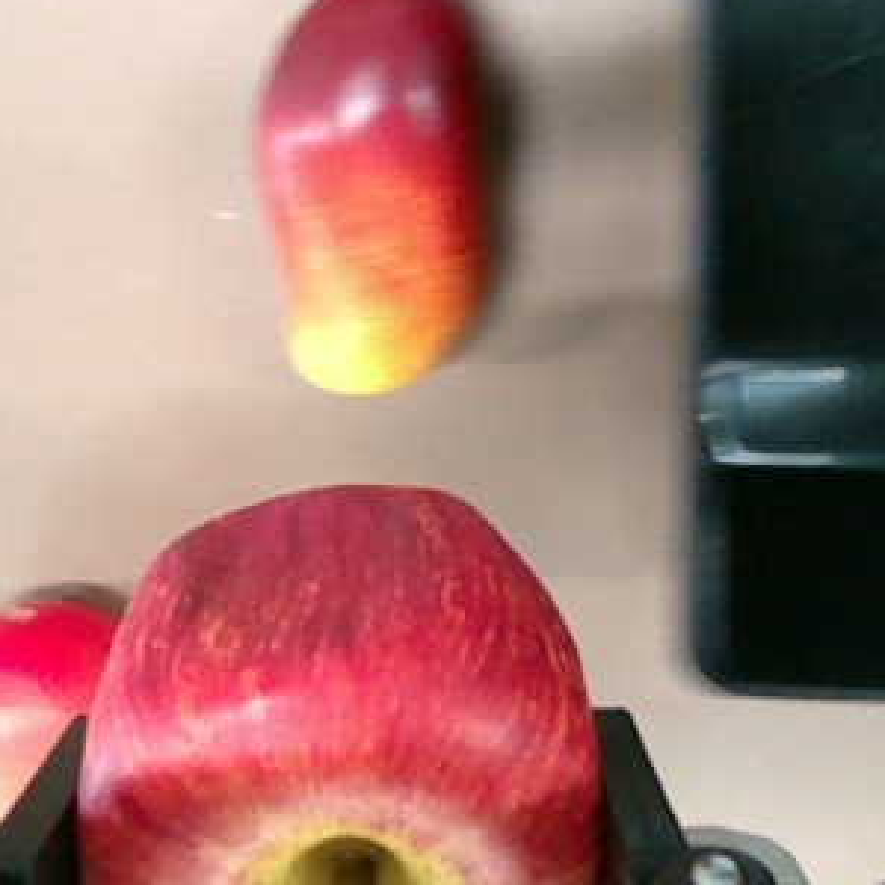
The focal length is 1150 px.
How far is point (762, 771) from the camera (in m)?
0.410
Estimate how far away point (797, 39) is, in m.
0.311
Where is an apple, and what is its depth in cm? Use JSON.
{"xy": [341, 791], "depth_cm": 12.2}
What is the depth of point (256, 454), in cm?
39.2
